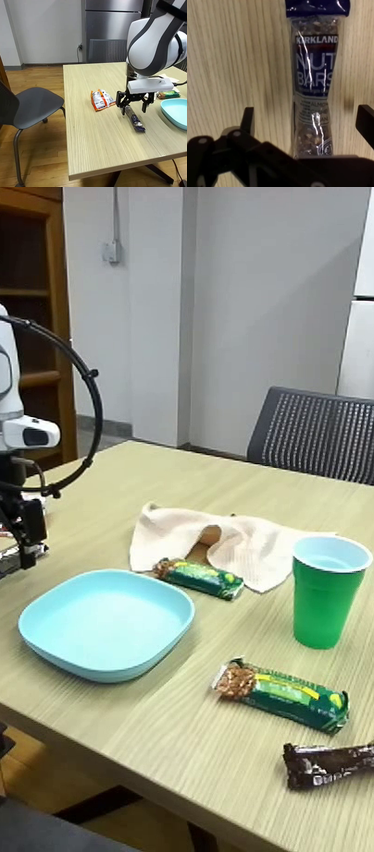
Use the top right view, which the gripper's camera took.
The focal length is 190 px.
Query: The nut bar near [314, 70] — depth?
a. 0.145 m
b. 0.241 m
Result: a. 0.145 m
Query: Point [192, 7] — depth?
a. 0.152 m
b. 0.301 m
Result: a. 0.152 m
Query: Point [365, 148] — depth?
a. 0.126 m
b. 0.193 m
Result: b. 0.193 m
